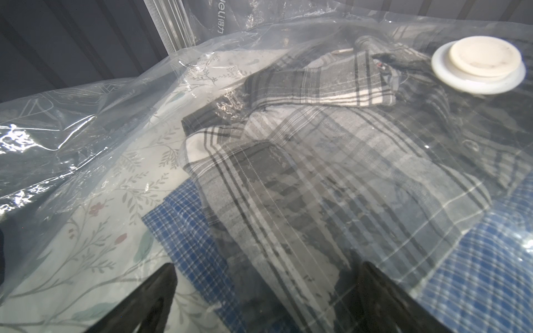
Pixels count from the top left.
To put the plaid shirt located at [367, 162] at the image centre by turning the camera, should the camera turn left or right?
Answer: Right.
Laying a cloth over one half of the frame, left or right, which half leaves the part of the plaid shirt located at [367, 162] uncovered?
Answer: Left.
